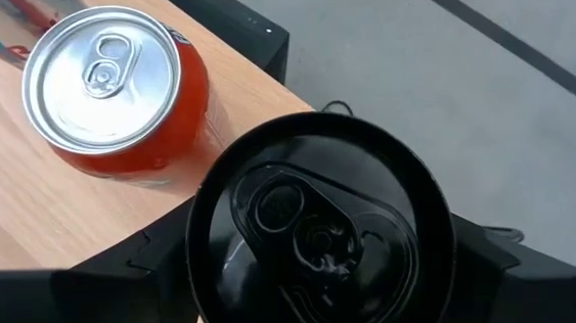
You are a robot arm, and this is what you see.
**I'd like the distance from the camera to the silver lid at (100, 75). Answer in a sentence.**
From the lens, the silver lid at (100, 75) is about 4.5 in away.

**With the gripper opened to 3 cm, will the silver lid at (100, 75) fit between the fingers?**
No

